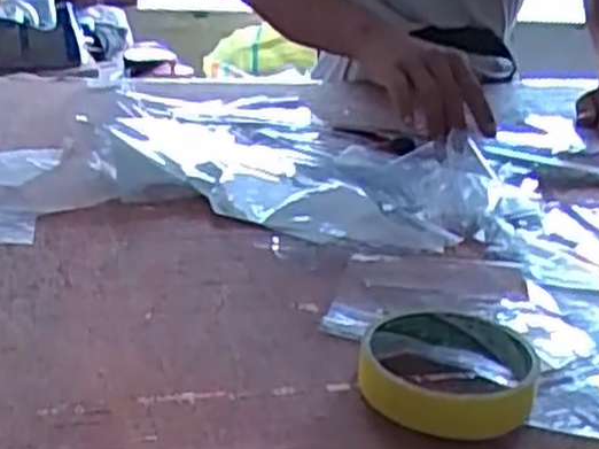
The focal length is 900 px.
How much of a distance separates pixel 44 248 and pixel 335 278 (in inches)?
7.23

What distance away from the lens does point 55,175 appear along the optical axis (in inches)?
25.69

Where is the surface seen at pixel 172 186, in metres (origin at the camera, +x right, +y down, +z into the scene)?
(-0.094, -0.028, 0.661)

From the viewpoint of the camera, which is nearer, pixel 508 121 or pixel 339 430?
pixel 339 430

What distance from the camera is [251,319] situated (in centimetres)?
49.2

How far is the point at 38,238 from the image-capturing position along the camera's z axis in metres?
0.567

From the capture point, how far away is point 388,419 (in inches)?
16.38

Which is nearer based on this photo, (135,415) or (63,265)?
(135,415)

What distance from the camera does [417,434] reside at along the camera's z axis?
40.6 cm

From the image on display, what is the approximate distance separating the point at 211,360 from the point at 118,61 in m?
1.238

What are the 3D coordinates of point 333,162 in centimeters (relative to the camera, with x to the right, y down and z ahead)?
(2.7, -5.0, 72.5)

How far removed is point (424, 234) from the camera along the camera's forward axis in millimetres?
621

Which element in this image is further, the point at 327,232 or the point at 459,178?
the point at 459,178

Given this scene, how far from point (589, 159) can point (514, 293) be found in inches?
13.88

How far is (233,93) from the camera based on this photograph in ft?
3.193

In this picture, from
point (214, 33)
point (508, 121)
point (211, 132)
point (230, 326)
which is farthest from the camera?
point (214, 33)

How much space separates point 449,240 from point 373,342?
189 millimetres

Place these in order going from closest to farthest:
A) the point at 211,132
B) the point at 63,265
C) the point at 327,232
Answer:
1. the point at 63,265
2. the point at 327,232
3. the point at 211,132

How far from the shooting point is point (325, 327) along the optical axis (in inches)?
19.46

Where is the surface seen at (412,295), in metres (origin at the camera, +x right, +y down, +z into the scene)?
(0.068, 0.043, 0.545)

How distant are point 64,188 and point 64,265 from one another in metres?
0.128

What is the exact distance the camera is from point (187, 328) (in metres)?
0.473

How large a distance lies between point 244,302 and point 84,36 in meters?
1.224
